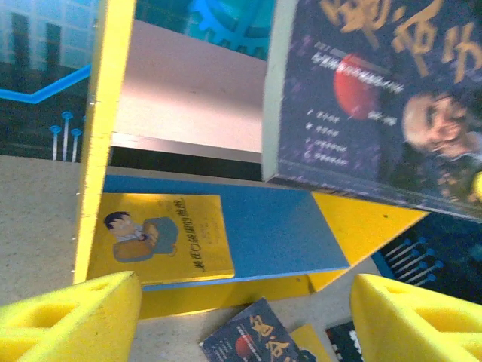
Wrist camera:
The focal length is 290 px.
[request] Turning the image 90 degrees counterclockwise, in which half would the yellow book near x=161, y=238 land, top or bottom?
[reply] bottom
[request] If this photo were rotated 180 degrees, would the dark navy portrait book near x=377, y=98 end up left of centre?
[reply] yes
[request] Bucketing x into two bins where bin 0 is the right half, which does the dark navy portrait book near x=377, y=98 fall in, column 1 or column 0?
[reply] column 0
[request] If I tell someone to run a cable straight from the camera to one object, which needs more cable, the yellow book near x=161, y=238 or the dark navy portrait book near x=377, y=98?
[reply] the yellow book
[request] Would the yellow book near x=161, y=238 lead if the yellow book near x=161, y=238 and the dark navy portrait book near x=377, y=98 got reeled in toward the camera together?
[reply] no
